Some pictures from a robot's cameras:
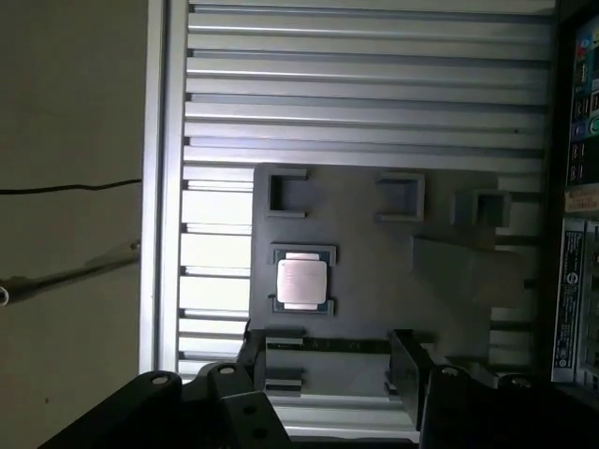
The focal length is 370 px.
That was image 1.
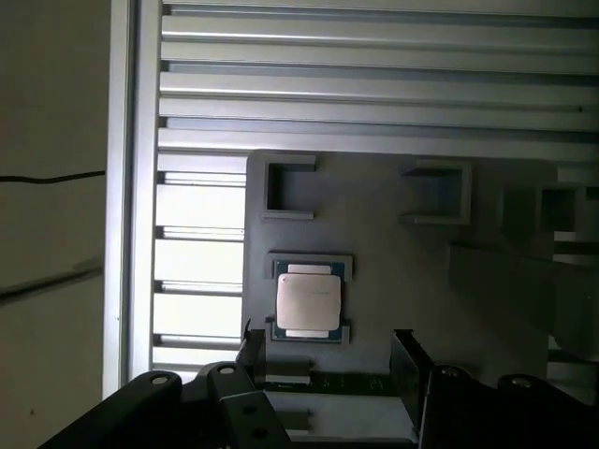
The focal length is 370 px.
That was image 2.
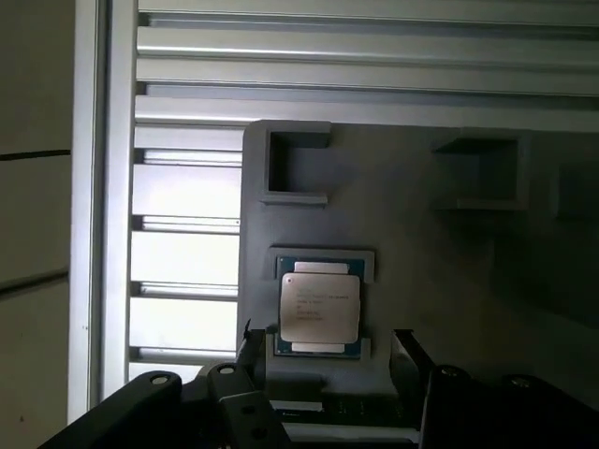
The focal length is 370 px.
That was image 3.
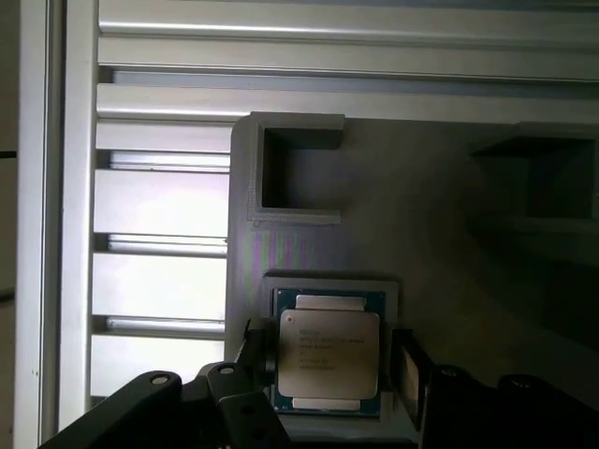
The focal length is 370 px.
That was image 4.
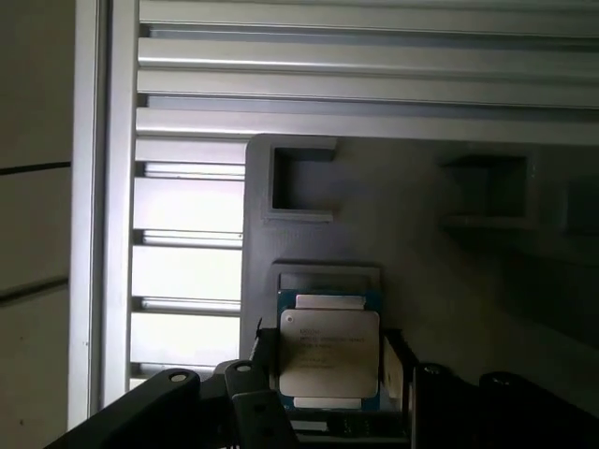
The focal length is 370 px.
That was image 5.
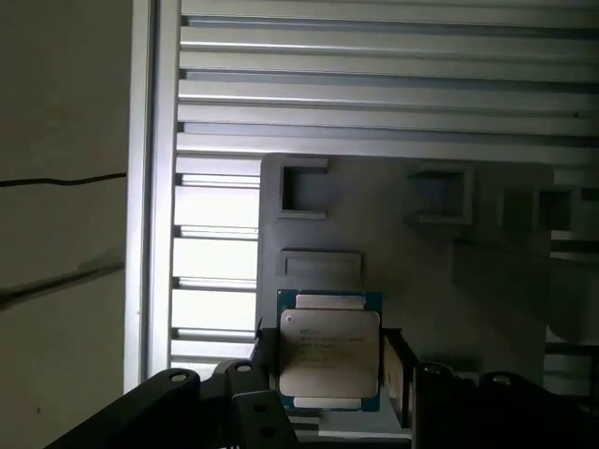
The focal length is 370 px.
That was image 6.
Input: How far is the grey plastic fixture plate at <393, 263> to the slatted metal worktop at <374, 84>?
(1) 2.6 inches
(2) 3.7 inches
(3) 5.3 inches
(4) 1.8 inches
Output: (3)
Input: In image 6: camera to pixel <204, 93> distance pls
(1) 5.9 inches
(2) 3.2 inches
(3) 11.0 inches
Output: (3)
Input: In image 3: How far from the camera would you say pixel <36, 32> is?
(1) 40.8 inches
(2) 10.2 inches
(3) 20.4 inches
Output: (1)
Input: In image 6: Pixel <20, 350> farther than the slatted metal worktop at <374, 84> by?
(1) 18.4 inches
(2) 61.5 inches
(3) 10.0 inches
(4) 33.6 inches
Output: (4)
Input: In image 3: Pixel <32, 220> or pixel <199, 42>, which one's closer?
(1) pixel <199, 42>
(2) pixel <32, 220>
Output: (1)
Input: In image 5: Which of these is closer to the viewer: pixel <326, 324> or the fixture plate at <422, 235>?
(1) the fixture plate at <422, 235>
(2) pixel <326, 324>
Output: (2)
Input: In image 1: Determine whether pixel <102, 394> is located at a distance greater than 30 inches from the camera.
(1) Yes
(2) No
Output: (1)
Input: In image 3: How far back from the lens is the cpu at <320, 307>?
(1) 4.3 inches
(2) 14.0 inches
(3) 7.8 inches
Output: (3)
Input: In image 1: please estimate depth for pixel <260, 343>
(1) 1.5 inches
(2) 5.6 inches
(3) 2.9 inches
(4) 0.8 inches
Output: (2)
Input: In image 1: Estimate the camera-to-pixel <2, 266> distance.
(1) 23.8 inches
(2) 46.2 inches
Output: (2)
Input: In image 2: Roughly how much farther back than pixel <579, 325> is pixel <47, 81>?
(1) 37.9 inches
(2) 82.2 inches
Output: (1)
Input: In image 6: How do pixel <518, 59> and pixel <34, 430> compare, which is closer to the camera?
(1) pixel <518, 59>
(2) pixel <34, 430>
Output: (1)
